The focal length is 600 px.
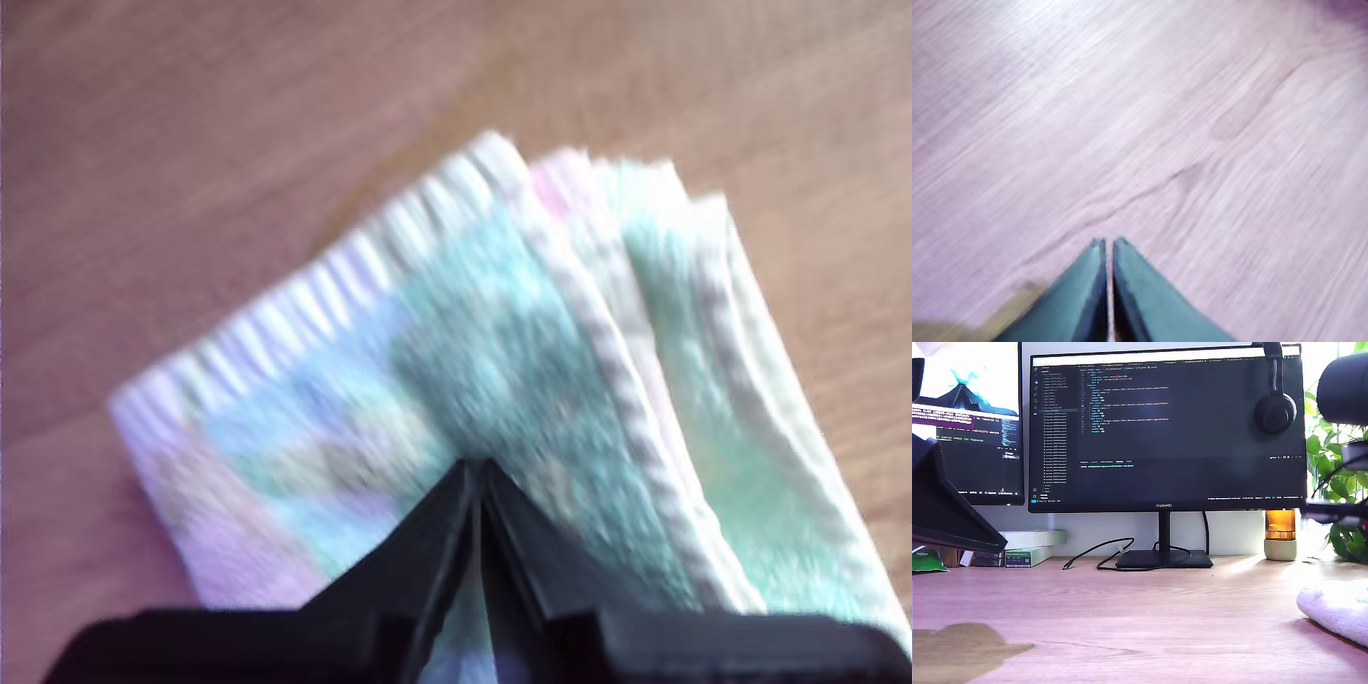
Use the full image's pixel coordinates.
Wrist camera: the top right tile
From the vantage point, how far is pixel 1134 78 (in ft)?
0.905

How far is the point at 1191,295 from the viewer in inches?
8.93

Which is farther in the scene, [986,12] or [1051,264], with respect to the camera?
[986,12]

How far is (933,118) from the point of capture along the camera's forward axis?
9.35 inches

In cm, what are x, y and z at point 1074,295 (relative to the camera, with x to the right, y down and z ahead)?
(-1.1, 2.1, 10.4)

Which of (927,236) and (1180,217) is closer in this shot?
(927,236)

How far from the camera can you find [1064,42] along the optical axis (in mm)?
277

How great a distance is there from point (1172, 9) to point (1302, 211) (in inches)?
4.80

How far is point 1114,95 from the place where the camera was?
0.267 metres

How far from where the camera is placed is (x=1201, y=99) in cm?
28.0

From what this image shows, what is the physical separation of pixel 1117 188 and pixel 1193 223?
0.109ft

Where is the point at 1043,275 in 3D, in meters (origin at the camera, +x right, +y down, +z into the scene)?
(-0.035, 0.037, 0.215)

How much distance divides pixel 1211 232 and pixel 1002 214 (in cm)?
8.3

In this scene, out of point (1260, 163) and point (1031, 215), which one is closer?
point (1031, 215)

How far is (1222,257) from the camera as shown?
23.8 cm

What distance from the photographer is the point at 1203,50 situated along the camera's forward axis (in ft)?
0.974

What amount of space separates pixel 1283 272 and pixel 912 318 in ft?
0.455
